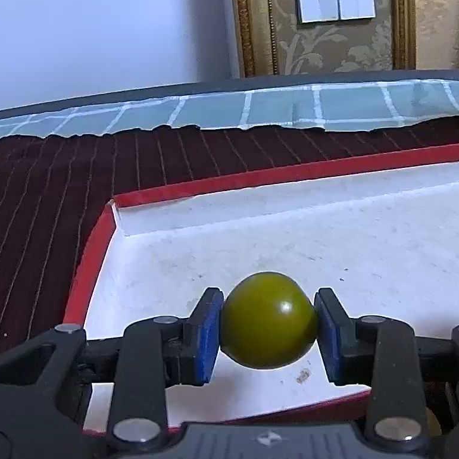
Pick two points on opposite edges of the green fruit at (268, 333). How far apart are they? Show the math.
True span ≈ 3.0 cm
Endpoints: (268, 272), (268, 368)
Apparent span = 368 - 272 = 96 px
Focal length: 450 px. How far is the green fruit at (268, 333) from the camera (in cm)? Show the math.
Distance from the camera = focal length × true span / apparent span = 450 × 3.0 / 96 = 14.1 cm
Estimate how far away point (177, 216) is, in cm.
31.5
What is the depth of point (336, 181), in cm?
32.7
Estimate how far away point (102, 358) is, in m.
0.091
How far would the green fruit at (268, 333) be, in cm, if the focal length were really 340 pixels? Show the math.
Distance from the camera = focal length × true span / apparent span = 340 × 3.0 / 96 = 10.6 cm
